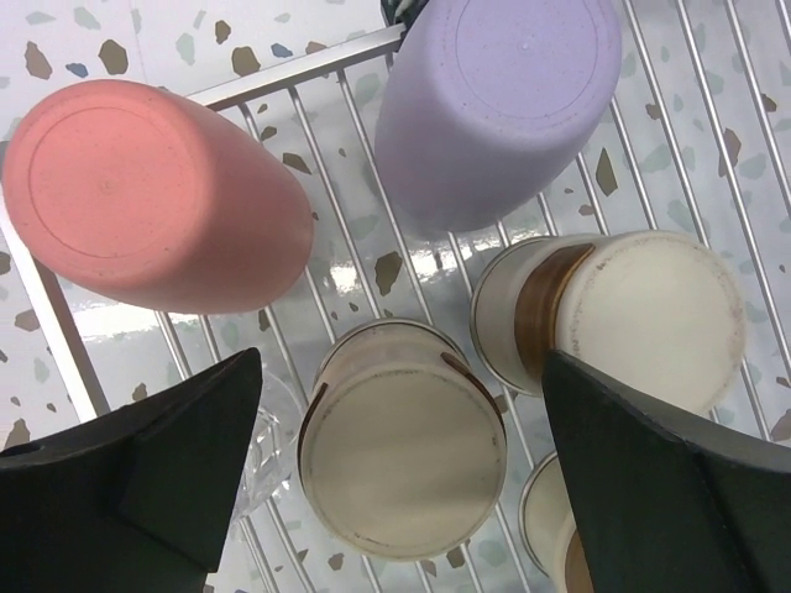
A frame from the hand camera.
Question: Rotate the picture 270 degrees clockwise. Does the beige cup located at (x=550, y=536) end up above or below the coral-red cup located at (x=141, y=197)?
Answer: above

Question: Would it be a mistake to describe the beige cup located at (x=550, y=536) as being to the left of the coral-red cup located at (x=141, y=197) in this photo?
Answer: yes

Question: To touch the beige cup located at (x=550, y=536), would the camera have to travel farther than the coral-red cup located at (x=141, y=197) is from it?
Answer: yes

